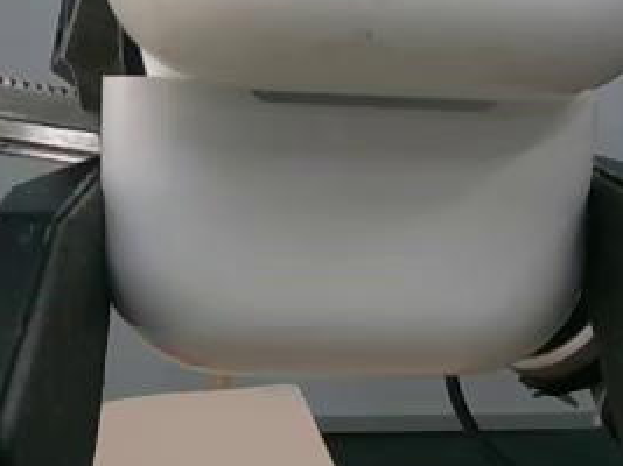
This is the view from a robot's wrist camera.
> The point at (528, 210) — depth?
roughly 9.0 cm
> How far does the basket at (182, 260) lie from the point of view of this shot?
This photo doesn't show any basket.
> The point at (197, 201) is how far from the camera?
roughly 8.9 cm
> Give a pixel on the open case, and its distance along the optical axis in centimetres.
(351, 126), 8.7 cm
